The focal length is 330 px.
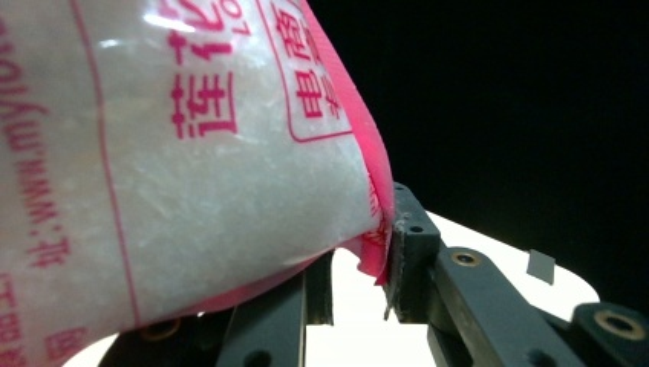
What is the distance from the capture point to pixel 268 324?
0.055 metres

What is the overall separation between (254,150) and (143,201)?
0.060ft

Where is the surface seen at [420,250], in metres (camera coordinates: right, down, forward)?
(0.023, 0.016, 0.079)

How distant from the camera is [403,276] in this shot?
0.266ft

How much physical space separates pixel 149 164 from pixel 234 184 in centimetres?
1.3

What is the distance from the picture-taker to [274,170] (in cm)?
5.8

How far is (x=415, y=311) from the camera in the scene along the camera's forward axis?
0.085m

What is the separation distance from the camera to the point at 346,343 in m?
0.199

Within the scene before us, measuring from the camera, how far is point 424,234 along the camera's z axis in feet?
0.259

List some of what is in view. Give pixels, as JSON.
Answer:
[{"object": "pink-and-clear bag", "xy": [184, 153]}]

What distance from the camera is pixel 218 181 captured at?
2.07 inches

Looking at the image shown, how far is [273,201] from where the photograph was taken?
0.190 feet

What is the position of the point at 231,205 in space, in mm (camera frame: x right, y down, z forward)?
(-15, 4, 54)
